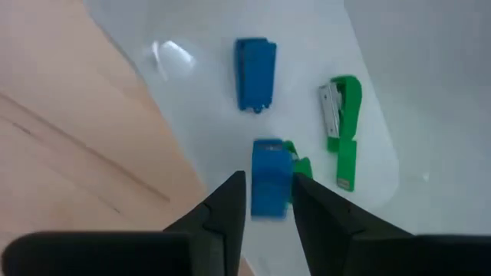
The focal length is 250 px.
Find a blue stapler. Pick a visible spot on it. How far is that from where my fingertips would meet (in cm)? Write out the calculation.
Where the fingertips would meet: at (270, 181), depth ≈ 10.9 cm
Blue stapler: at (255, 49), depth ≈ 12.8 cm
Forward = object depth − fingertip depth = 12.8 − 10.9 = 1.9 cm
Right of the fingertips ≈ -0.6 cm
Down from the fingertips ≈ -6.4 cm
Straight-line distance = √(forward² + right² + down²) = √(1.9² + (-0.6)² + (-6.4)²) = 6.7 cm
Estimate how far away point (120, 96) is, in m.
0.14
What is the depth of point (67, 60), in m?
0.13
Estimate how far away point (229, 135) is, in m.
0.16
